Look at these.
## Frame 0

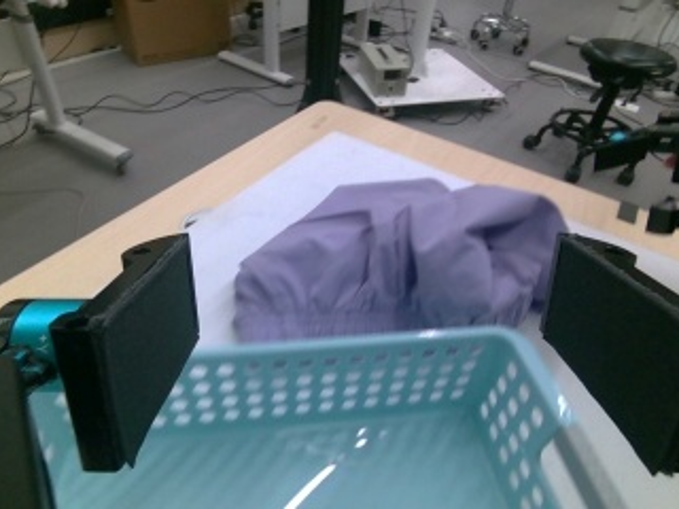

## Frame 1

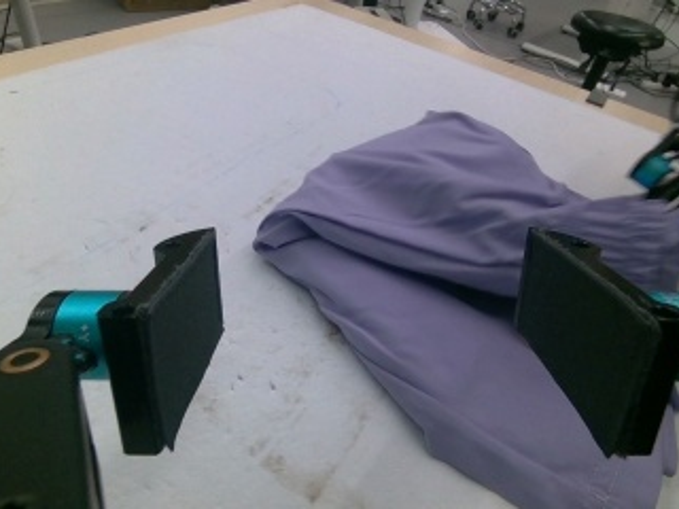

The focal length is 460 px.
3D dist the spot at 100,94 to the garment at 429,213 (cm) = 27.2
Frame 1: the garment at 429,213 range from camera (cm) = 24.5
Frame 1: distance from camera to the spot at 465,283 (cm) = 23.0
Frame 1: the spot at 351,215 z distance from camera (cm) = 23.9
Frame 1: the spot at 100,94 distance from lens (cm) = 34.8
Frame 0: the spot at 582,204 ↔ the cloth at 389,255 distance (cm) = 34.8
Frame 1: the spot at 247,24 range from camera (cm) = 51.2
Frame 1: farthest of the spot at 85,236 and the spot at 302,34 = spot at 302,34
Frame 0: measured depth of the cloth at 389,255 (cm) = 34.4
